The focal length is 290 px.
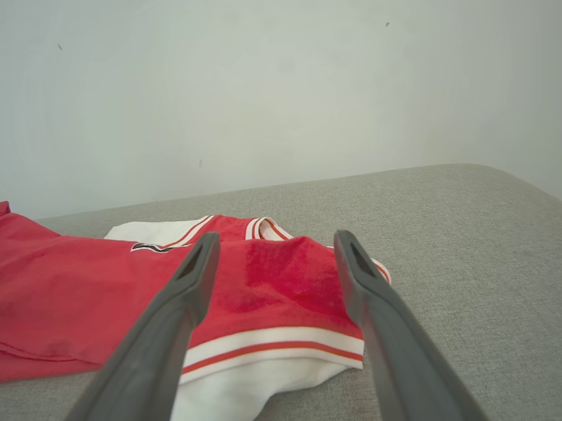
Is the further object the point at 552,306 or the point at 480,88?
the point at 480,88

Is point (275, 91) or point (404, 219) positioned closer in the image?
point (404, 219)

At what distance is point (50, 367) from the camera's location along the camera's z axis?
0.188 metres

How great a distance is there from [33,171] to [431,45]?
2.783 feet

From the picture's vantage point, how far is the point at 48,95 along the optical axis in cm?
55.6

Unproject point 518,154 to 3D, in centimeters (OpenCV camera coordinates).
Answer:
(53.8, -12.9, 63.0)

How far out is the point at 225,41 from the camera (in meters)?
0.529

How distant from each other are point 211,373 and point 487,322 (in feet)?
0.607

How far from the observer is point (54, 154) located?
605 millimetres

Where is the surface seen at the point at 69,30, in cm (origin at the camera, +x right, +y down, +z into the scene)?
(-37.0, -31.7, 51.1)

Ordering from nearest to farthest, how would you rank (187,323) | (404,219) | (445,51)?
(187,323)
(404,219)
(445,51)

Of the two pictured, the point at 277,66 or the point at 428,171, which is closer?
the point at 428,171

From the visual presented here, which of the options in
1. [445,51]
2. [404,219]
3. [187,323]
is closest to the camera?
[187,323]

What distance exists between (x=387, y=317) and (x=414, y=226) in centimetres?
24.7

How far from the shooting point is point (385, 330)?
0.068 metres

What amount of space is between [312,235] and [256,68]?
1.285ft

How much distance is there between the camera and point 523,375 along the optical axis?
0.152 metres

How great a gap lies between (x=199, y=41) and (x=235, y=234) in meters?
0.411

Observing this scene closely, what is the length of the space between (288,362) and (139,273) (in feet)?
0.464

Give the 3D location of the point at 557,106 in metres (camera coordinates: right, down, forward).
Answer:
(0.588, -0.225, 0.585)

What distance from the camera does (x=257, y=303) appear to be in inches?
6.43

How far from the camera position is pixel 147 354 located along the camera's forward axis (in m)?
0.061

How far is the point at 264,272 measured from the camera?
0.171m
